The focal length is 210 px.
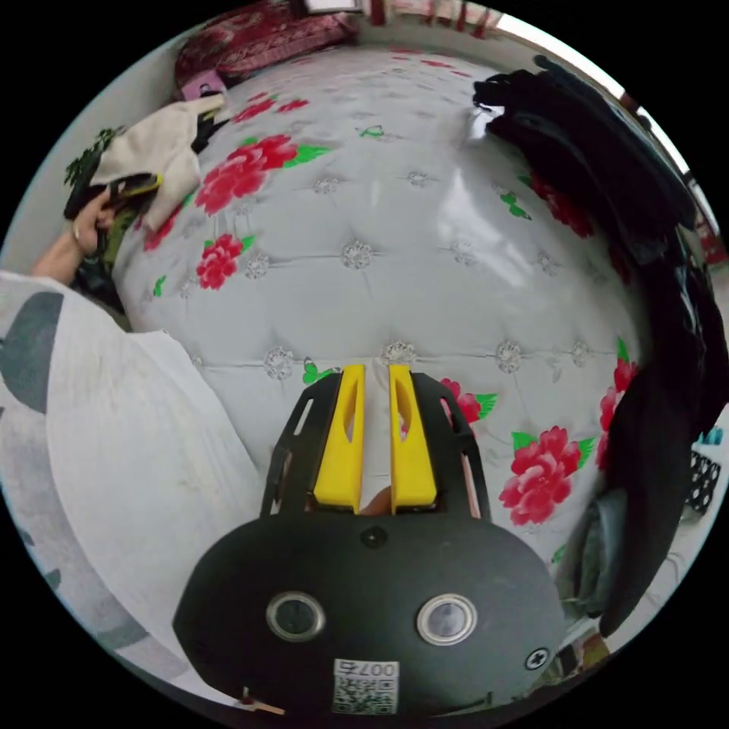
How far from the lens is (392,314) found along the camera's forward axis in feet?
0.64

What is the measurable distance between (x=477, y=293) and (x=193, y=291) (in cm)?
33.5

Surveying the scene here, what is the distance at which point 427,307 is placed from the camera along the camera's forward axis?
193 millimetres

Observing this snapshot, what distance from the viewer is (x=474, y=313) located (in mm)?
189

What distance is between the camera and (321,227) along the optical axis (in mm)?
200

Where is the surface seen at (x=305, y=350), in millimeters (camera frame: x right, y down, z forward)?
(-58, -22, 199)

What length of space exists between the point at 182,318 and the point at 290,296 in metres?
0.16

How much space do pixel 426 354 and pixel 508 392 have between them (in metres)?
0.09

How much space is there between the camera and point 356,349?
196 mm

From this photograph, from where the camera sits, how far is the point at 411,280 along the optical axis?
19.4cm

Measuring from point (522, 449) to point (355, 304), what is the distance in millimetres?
229

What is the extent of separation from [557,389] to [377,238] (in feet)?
0.84

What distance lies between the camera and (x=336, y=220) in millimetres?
200

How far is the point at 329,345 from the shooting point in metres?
0.20

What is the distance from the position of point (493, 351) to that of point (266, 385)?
0.746ft

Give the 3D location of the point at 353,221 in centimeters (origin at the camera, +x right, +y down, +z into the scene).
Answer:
(-1.4, -16.4, 19.8)

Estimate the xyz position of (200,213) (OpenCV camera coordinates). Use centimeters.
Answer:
(-25.9, -25.1, 21.7)

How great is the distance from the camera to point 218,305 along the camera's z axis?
0.680 feet
